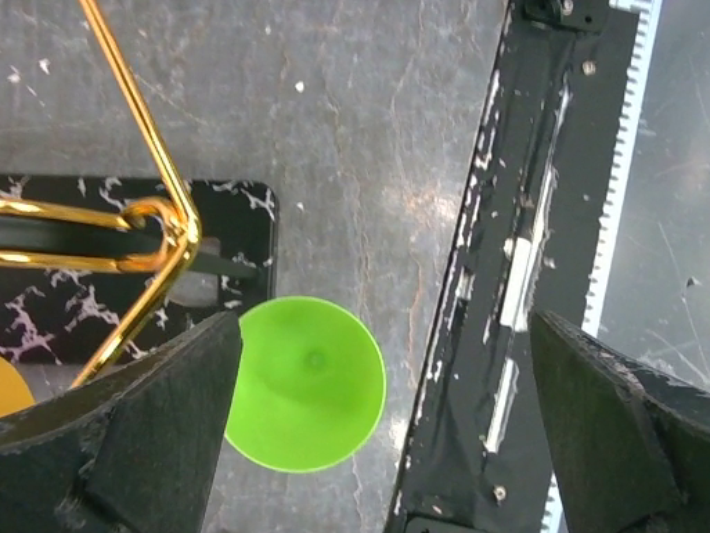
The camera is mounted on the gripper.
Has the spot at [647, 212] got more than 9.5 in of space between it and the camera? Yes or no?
yes
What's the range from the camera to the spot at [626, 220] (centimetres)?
The depth is 42.8 cm.
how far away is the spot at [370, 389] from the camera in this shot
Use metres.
It's roughly 0.287 m from the lens.
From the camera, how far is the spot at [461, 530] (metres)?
That's 0.414 m.
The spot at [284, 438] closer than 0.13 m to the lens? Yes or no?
no
